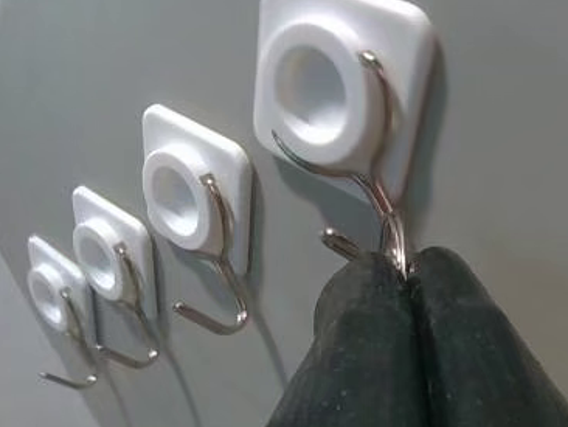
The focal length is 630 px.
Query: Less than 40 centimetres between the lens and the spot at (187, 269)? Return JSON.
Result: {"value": true}
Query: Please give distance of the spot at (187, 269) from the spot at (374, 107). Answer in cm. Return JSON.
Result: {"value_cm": 9.8}
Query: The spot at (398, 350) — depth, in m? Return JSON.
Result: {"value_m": 0.068}
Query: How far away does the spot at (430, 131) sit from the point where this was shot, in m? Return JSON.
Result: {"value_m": 0.114}
